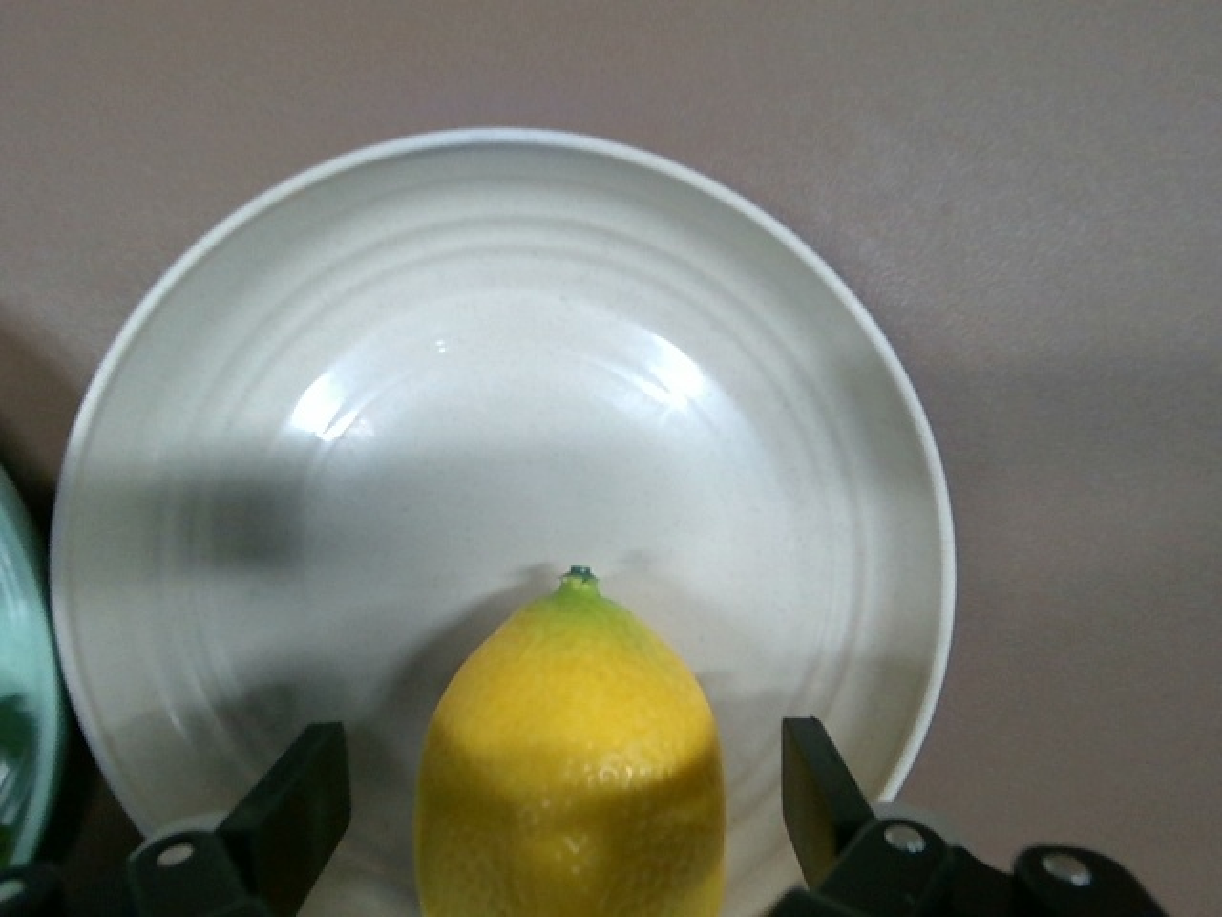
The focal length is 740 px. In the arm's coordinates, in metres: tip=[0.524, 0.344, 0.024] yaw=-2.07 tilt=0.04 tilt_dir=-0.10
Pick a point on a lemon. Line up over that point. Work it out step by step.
Lemon: at (571, 755)
Spot straight below the gripper: (567, 730)
Error right in the image ≈ 0.004 m
Error up in the image ≈ 0.014 m, after correcting for the viewing angle (in raw pixels, the point is below the landing spot)
Image right, in the arm's axes = (cos(yaw), sin(yaw)) = (cos(-2.07), sin(-2.07)) = (-0.479, -0.878)
Image up, in the arm's axes = (-sin(yaw), cos(yaw)) = (0.878, -0.479)
Move = error right × image right + error up × image up = 0.004 × (-0.479, -0.878) + 0.014 × (0.878, -0.479) = (0.010, -0.010) m
New position = tip + move = (0.524, 0.344) + (0.010, -0.010) = (0.534, 0.334) m
Length of the move = √(0.010² + (-0.010)²) = 0.014 m
Already lined up (within 0.02 m)? 0.014 < 0.02, so yes
